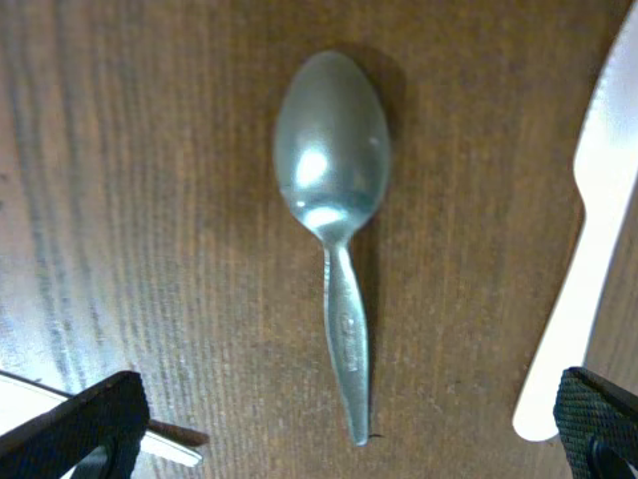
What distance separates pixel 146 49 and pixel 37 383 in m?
0.10

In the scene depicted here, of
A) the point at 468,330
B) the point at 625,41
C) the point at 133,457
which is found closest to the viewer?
the point at 133,457

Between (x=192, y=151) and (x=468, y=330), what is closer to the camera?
(x=192, y=151)

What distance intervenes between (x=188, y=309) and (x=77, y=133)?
54mm

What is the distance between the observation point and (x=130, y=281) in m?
0.12

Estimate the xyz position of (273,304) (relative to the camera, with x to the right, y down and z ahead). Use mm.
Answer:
(-14, 19, 132)

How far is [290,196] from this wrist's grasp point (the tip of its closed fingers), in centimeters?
5.0

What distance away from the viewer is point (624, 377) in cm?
16.7

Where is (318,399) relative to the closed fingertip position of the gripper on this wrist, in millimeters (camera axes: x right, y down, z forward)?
(-7, 21, 52)

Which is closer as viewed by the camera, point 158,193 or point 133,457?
point 133,457

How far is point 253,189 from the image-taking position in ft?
0.39

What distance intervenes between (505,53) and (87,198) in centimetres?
11.6

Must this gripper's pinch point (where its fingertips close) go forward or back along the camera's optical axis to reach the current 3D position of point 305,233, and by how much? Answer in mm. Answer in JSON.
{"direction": "forward", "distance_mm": 30}

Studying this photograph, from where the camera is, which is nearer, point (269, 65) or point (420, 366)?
point (269, 65)

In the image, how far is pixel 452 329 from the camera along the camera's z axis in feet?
0.47

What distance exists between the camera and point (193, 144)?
0.11 meters

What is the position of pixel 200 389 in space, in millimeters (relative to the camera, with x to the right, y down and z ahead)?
(-37, 47, 139)

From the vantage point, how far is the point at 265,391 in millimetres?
143

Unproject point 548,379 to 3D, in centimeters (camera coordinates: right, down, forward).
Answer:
(8.8, 5.4, 15.8)

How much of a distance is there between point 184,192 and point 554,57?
10.8cm

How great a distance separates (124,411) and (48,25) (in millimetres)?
84

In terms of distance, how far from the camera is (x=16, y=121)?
0.10 m

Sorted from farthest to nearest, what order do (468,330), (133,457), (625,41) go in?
1. (468,330)
2. (625,41)
3. (133,457)

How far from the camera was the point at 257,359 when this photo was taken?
0.453 ft

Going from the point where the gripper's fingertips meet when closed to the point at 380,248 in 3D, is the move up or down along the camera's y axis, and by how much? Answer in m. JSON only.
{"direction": "up", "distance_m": 0.031}

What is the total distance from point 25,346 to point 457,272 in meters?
0.13

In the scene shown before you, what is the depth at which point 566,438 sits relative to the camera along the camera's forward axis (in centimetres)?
8.8
